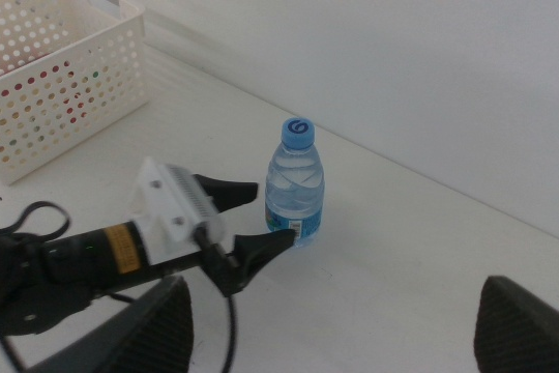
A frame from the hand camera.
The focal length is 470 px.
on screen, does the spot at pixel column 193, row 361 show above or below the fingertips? below
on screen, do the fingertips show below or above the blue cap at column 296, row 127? below
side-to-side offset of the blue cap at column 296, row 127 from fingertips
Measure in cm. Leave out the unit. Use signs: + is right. -1.9
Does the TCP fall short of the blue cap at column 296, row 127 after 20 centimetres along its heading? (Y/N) Y
